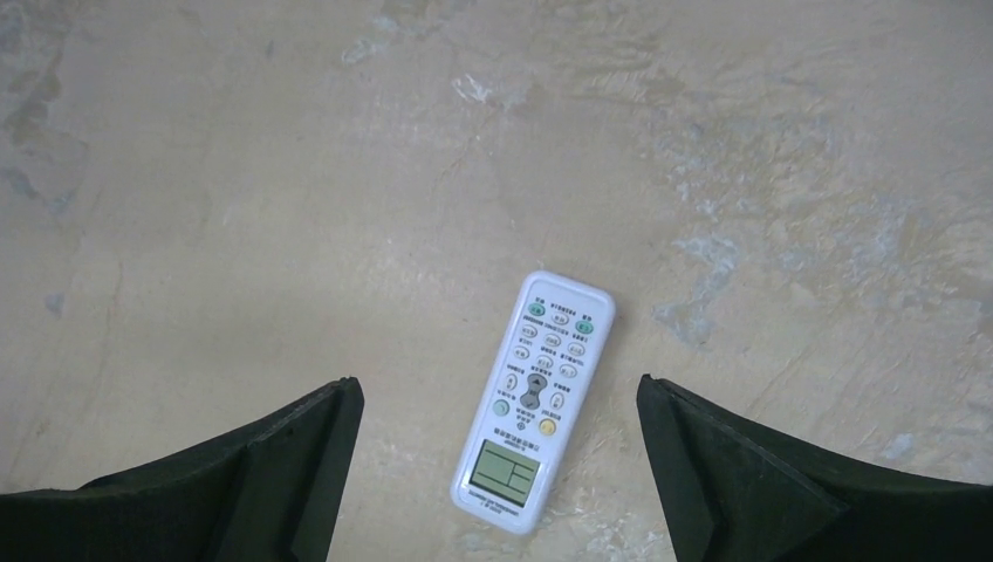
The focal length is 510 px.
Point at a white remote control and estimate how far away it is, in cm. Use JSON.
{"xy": [563, 310], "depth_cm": 25.4}
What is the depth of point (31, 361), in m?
0.35
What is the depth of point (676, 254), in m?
0.26
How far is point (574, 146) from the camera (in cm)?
27.7
